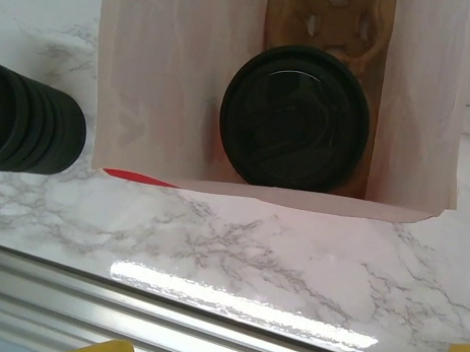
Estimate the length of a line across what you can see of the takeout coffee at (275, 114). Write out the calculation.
Physical size ≈ 8.6 cm
Edges: (220, 109), (369, 125)
Apparent size = √((369 − 220)² + (125 − 109)²) = 150 px
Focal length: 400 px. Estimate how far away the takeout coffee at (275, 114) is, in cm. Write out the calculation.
Distance = focal length × physical size / apparent size = 400 × 8.6 / 150 = 22.9 cm
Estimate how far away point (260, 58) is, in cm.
22.5
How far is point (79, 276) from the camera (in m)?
0.413
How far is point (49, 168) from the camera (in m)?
0.392
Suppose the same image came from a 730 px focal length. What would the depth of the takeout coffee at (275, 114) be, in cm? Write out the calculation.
Distance = focal length × physical size / apparent size = 730 × 8.6 / 150 = 41.9 cm
